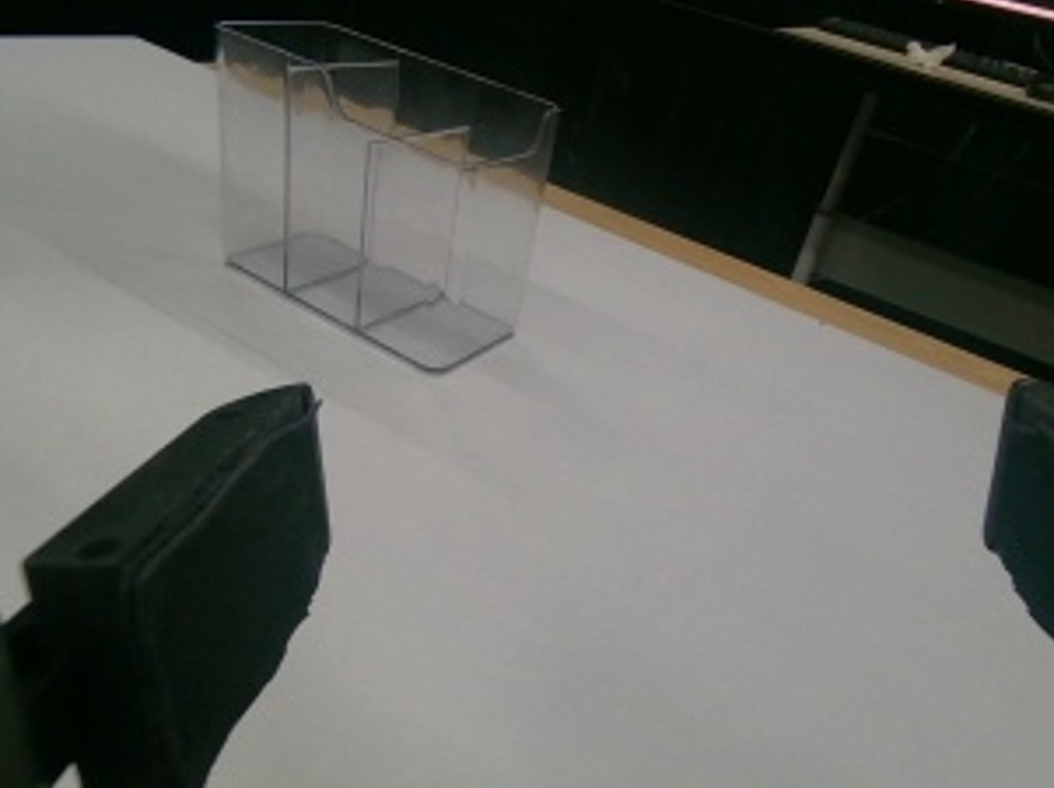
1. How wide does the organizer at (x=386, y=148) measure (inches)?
approx. 5.2 in
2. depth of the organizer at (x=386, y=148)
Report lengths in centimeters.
approx. 26.6 cm
